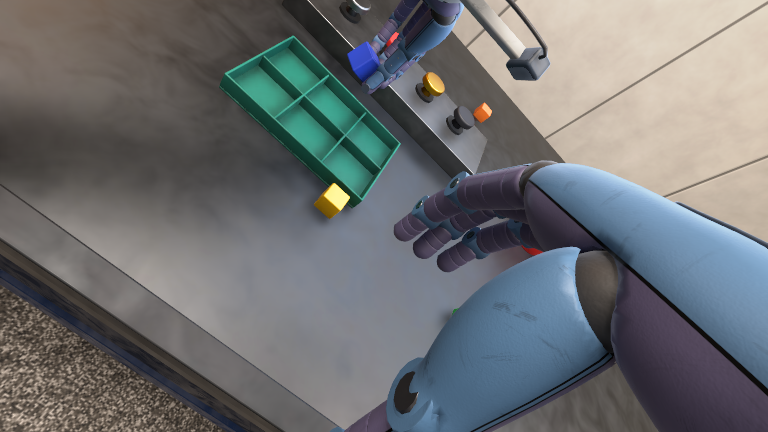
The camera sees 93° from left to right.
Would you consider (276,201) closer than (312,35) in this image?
Yes

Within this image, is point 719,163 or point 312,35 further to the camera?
point 719,163

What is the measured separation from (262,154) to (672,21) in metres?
1.692

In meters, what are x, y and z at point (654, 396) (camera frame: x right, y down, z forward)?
(0.045, 0.030, 0.062)

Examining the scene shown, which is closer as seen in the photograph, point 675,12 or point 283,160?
point 283,160

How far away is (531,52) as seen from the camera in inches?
10.61

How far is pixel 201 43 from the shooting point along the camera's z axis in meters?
0.455

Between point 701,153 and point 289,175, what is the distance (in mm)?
1948

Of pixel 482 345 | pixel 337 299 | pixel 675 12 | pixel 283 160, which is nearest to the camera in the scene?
pixel 482 345

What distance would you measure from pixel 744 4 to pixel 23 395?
94.87 inches

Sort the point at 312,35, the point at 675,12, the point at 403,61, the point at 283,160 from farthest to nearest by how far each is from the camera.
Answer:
the point at 675,12 > the point at 312,35 > the point at 283,160 > the point at 403,61

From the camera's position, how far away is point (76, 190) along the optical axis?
12.28 inches

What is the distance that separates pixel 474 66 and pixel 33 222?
0.932 metres

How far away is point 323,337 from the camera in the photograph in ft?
1.290

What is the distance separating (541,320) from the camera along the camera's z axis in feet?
0.257

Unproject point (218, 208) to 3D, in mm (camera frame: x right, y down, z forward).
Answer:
(-171, -8, 381)

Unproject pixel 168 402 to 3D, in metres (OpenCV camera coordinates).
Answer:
(-0.569, 0.493, 0.973)

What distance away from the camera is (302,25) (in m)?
0.589

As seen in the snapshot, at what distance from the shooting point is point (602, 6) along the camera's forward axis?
56.63 inches

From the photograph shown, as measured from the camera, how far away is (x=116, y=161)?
0.340 m

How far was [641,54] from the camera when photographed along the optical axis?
4.888ft

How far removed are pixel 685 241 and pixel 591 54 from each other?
1828mm

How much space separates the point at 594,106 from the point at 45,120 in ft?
6.211
